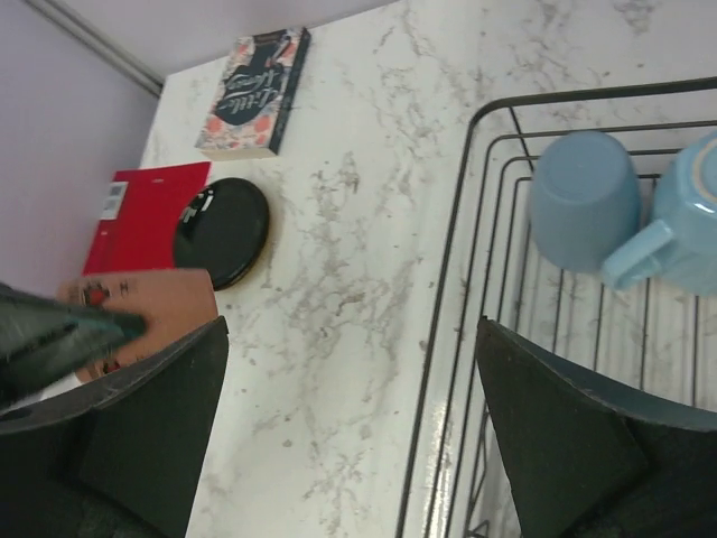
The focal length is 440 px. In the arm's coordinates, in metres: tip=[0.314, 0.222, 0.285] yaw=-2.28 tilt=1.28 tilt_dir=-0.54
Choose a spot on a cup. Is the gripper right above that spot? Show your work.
Cup: at (584, 191)
Where the gripper would land: (506, 395)
Error right in the picture ≈ 0.084 m
Error up in the picture ≈ 0.105 m
Picture right, in the arm's axes = (cos(yaw), sin(yaw)) = (cos(-2.28), sin(-2.28)) = (-0.651, -0.759)
Picture up, in the arm's axes = (-sin(yaw), cos(yaw)) = (0.759, -0.651)
Move = error right × picture right + error up × picture up = 0.084 × (-0.651, -0.759) + 0.105 × (0.759, -0.651) = (0.025, -0.132) m
New position = tip + move = (0.314, 0.222) + (0.025, -0.132) = (0.339, 0.090) m
Distance to move = √(0.025² + (-0.132)²) = 0.134 m
Lined up (within 0.02 m)? 0.134 ≥ 0.02, so no
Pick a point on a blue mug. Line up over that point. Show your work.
Blue mug: at (676, 247)
Where the gripper would land: (506, 395)
Error right in the picture ≈ 0.127 m
Error up in the picture ≈ 0.072 m
Picture right, in the arm's axes = (cos(yaw), sin(yaw)) = (cos(-2.28), sin(-2.28)) = (-0.651, -0.759)
Picture up, in the arm's axes = (-sin(yaw), cos(yaw)) = (0.759, -0.651)
Move = error right × picture right + error up × picture up = 0.127 × (-0.651, -0.759) + 0.072 × (0.759, -0.651) = (-0.028, -0.143) m
New position = tip + move = (0.314, 0.222) + (-0.028, -0.143) = (0.286, 0.079) m
Distance to move = √((-0.028)² + (-0.143)²) = 0.146 m
Lined up already (within 0.02 m)? 0.146 ≥ 0.02, so no
